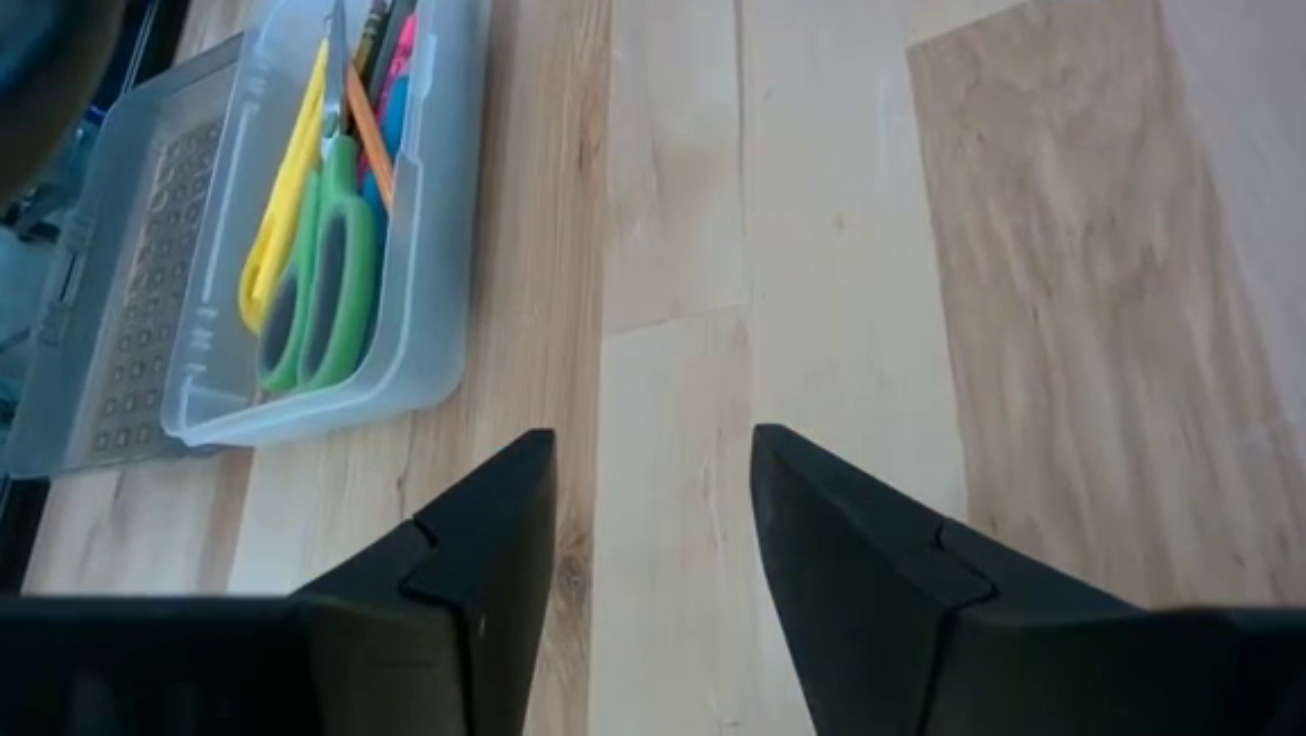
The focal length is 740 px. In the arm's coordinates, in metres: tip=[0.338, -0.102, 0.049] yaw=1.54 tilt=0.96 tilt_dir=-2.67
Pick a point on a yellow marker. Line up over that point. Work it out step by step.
Yellow marker: at (288, 207)
Going straight down, the gripper lands at: (805, 527)
Error right in the image ~ -0.194 m
Error up in the image ~ 0.150 m
Image right, in the arm's axes = (cos(yaw), sin(yaw)) = (cos(1.54), sin(1.54)) = (0.031, 1.000)
Image up, in the arm's axes = (-sin(yaw), cos(yaw)) = (-1.000, 0.031)
Move = error right * image right + error up * image up = -0.194 * (0.031, 1.000) + 0.150 * (-1.000, 0.031) = (-0.156, -0.189) m
Target = tip + move = (0.338, -0.102) + (-0.156, -0.189) = (0.182, -0.291) m
Distance to move = sqrt((-0.156)**2 + (-0.189)**2) = 0.245 m
Lined up before the move (within 0.02 m)? 0.245 >= 0.02, so no
